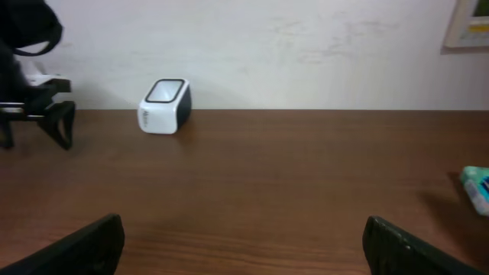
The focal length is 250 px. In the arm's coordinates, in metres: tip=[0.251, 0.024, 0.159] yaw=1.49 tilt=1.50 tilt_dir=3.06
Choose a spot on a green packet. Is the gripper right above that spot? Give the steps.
Green packet: pixel (477, 187)
Spot straight below the gripper: below the picture
Offset right in the picture ≈ 0.290 m
Offset up in the picture ≈ 0.176 m
Picture right, in the arm's axes = (cos(yaw), sin(yaw)) = (cos(1.49), sin(1.49)) = (0.081, 0.997)
Picture up, in the arm's axes = (-sin(yaw), cos(yaw)) = (-0.997, 0.081)
Move = offset right × picture right + offset up × picture up = 0.290 × (0.081, 0.997) + 0.176 × (-0.997, 0.081) = (-0.152, 0.303) m
Target = tip + move = (0.251, 0.024) + (-0.152, 0.303) = (0.099, 0.327) m
Distance to move = √((-0.152)² + 0.303²) = 0.339 m
Lined up (within 0.02 m)? 0.339 ≥ 0.02, so no
